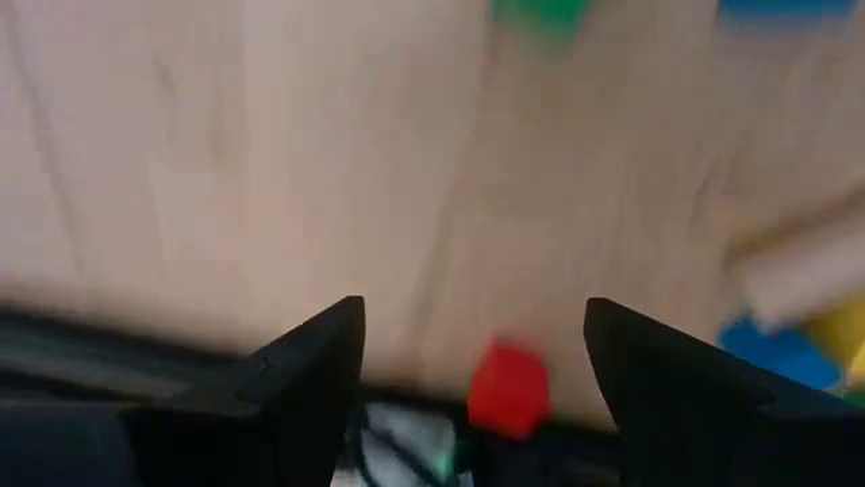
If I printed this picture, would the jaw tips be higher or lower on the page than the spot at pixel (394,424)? Higher
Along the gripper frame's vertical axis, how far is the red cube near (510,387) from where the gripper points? 79 mm down
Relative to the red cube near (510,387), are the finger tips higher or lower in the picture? Higher
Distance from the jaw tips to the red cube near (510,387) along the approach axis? ~77 mm
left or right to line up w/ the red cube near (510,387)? Right
